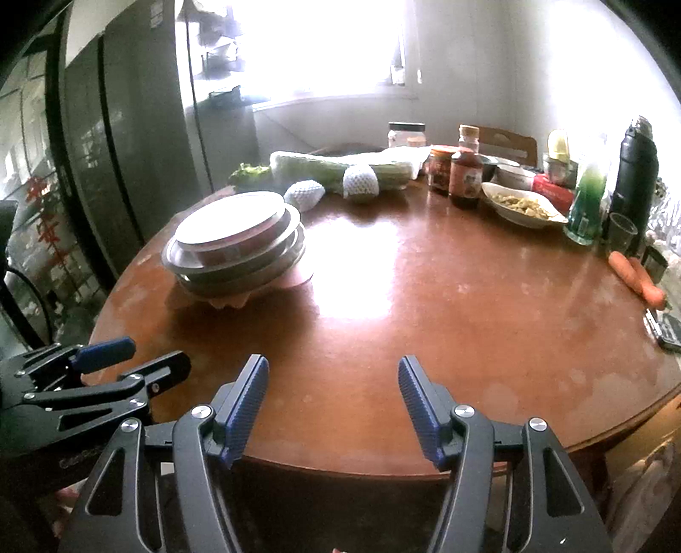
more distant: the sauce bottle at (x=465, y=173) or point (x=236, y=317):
the sauce bottle at (x=465, y=173)
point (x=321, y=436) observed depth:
15.2 cm
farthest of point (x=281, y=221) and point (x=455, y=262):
point (x=455, y=262)
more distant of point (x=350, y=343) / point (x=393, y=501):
point (x=350, y=343)
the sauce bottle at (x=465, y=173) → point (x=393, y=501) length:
46.4 cm
